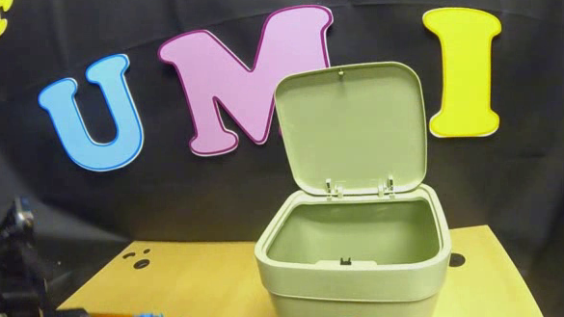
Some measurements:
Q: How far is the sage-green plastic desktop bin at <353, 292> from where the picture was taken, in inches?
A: 9.6 inches
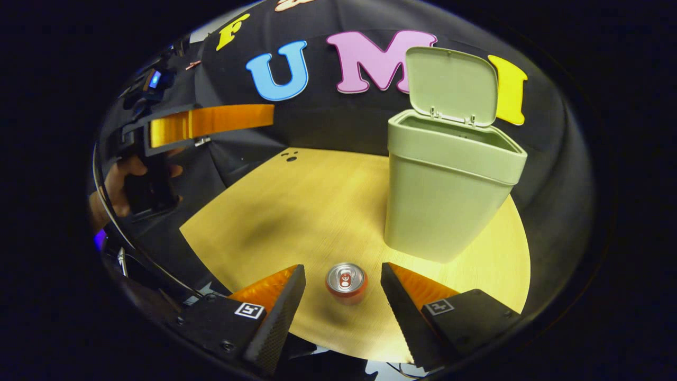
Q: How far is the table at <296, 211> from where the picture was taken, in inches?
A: 18.4 inches
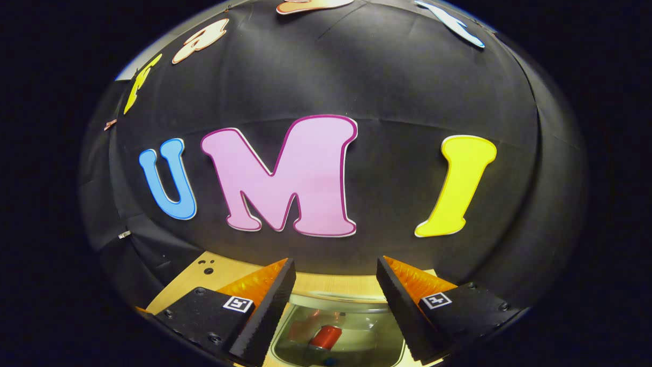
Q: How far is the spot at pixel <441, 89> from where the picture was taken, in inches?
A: 8.8 inches
